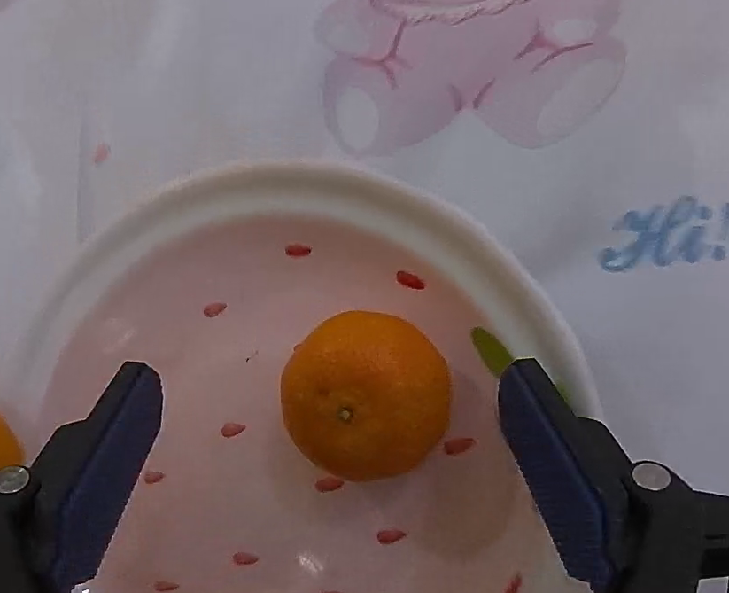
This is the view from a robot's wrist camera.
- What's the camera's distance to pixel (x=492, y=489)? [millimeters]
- Roughly 138mm
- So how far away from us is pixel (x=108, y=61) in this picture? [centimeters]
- Roughly 21.8cm
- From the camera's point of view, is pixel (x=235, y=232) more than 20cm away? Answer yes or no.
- No
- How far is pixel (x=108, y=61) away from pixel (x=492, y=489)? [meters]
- Roughly 0.235m
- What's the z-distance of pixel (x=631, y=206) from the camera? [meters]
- Roughly 0.139m
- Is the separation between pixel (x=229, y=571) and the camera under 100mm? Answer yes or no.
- No
